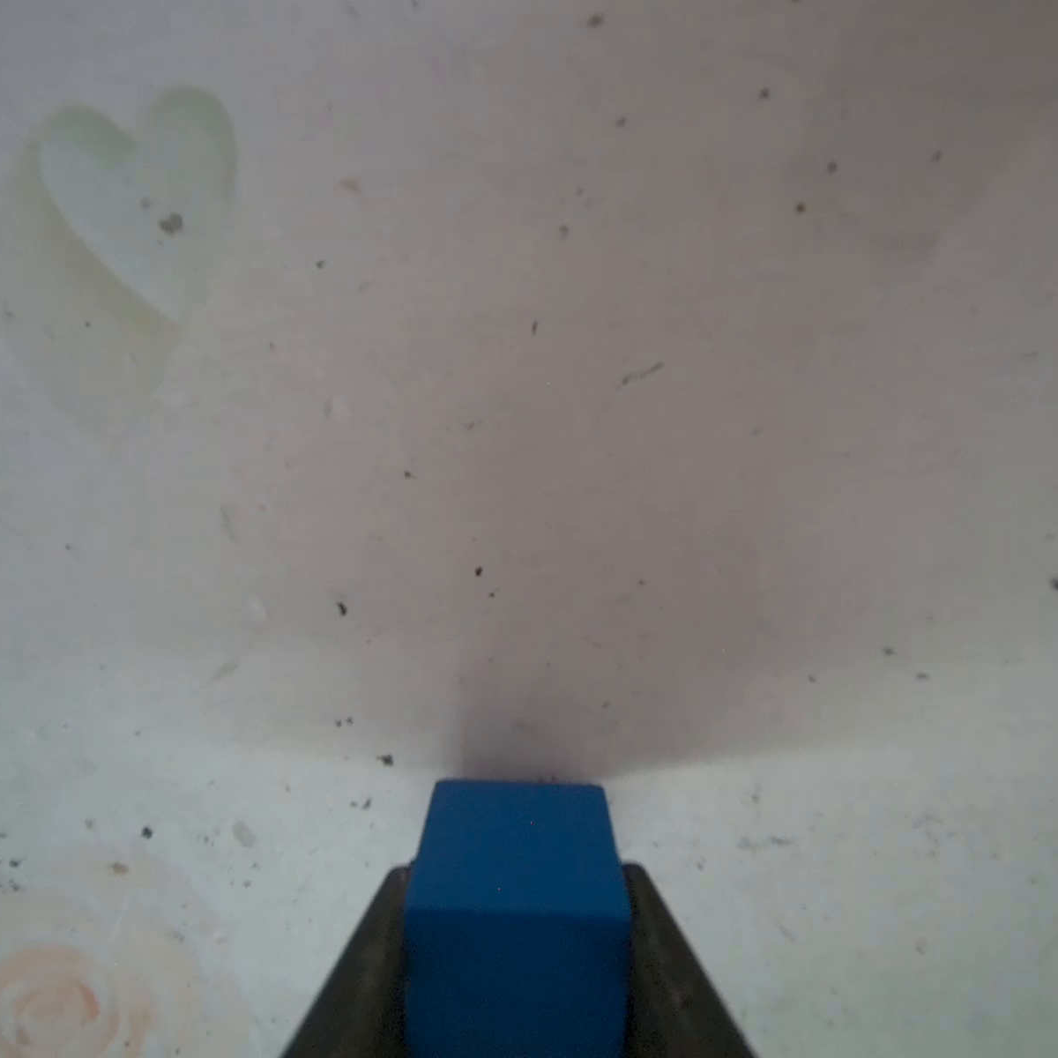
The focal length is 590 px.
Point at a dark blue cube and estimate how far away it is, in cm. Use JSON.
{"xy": [516, 912], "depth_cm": 7.6}
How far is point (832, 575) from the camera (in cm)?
10.5
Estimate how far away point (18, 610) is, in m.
0.112
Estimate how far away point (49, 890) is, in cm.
12.2
